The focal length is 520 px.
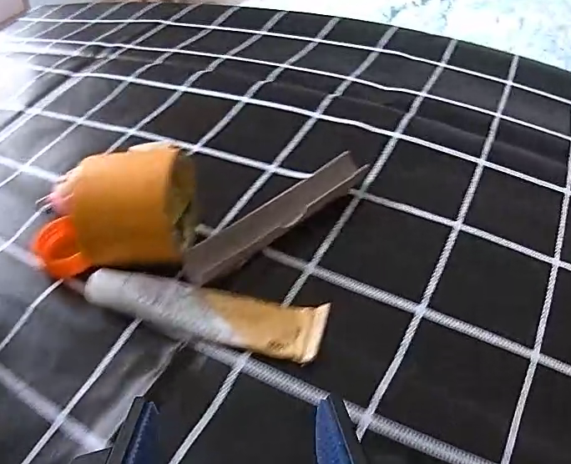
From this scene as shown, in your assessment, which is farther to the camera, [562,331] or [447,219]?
[447,219]

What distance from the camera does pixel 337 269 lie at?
205 mm

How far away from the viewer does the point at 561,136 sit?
26.5cm

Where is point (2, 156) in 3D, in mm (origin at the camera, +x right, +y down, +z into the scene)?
(-180, -53, 292)

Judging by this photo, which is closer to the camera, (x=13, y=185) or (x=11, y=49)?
(x=13, y=185)

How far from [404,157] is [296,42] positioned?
0.522 ft

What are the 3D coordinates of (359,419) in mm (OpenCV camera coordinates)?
(25, 60, 157)

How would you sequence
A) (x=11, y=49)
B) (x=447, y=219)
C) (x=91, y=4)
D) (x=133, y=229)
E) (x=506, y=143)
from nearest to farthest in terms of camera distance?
1. (x=133, y=229)
2. (x=447, y=219)
3. (x=506, y=143)
4. (x=11, y=49)
5. (x=91, y=4)

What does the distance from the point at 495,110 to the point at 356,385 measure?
202 millimetres

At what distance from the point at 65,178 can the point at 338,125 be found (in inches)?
6.05

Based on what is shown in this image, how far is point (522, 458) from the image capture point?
0.463 feet

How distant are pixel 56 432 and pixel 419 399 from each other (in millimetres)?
127

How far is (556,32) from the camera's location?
1.127m

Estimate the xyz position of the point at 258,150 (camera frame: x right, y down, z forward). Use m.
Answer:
(-0.014, -0.043, 0.268)

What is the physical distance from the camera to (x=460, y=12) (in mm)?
1203

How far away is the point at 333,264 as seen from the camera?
0.679 ft

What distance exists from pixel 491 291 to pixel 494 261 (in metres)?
0.017

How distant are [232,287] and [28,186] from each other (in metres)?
0.148

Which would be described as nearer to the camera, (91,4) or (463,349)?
(463,349)

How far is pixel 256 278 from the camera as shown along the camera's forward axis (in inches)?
8.04

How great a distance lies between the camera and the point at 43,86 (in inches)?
14.10

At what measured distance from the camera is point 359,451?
93 millimetres

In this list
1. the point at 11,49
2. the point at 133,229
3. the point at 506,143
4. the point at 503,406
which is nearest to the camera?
the point at 503,406
